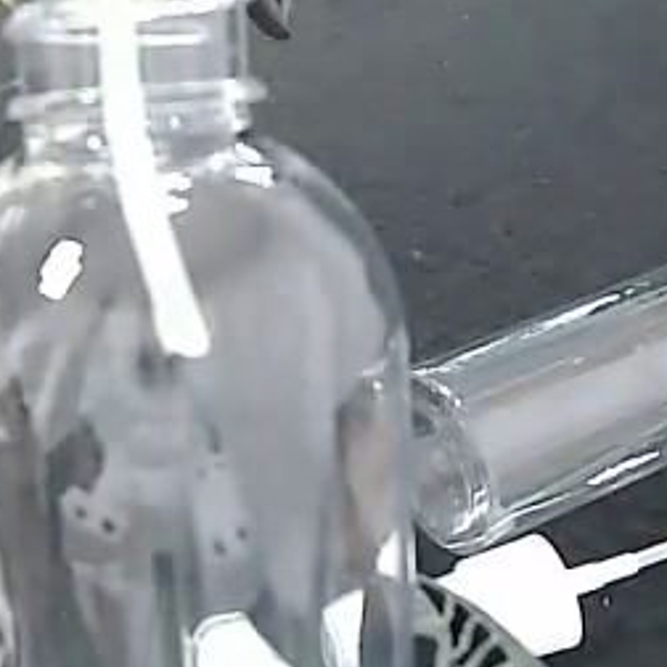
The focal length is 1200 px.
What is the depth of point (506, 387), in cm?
24.3
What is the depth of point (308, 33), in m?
0.430
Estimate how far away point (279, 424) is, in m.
0.131
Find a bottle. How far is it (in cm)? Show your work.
Pixel: (591, 395)
Edge pixels: (581, 299), (653, 470)
Size in pixels = sqrt((653 - 581)^2 + (470 - 299)^2) = 186 px
Actual size: about 4.2 cm
Depth = focal length * actual size / size in pixels = 1200 * 4.2 / 186 = 27.1 cm
